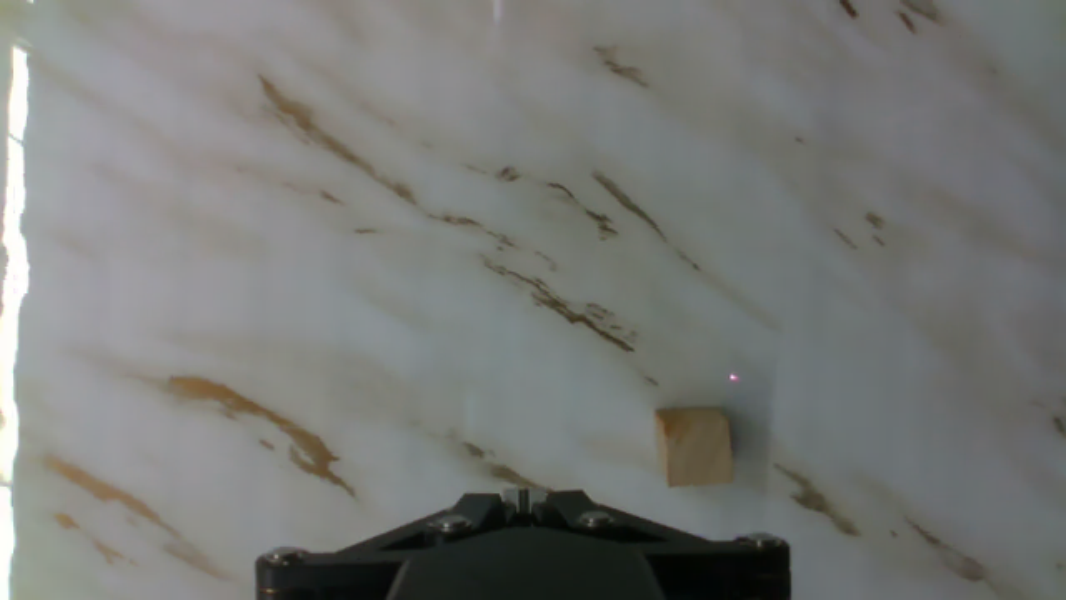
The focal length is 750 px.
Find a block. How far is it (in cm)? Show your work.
Position in the image: (690, 427)
Endpoints: (694, 409), (694, 484)
Apparent size = 484 − 409 = 75 px
Real size ≈ 3.5 cm
Depth = focal length × real size ÷ apparent size = 750 × 3.5 ÷ 75 = 35.0 cm
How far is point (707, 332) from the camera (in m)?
0.38
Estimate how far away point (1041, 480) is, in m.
0.38
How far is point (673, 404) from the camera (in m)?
0.38
